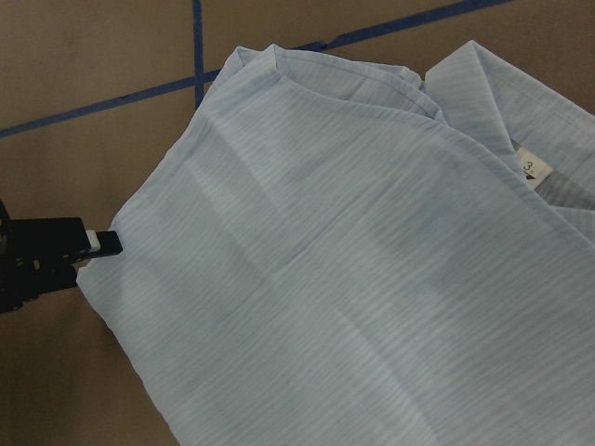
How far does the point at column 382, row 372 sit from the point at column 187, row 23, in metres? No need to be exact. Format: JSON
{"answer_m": 0.36}
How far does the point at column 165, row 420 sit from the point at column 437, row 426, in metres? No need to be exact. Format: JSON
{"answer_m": 0.23}
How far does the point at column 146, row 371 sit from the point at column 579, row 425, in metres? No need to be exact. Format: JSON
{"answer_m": 0.33}
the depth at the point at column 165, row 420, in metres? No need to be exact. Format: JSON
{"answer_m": 0.37}
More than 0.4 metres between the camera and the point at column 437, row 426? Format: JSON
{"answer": false}
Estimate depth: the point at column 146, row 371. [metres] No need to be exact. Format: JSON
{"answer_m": 0.39}
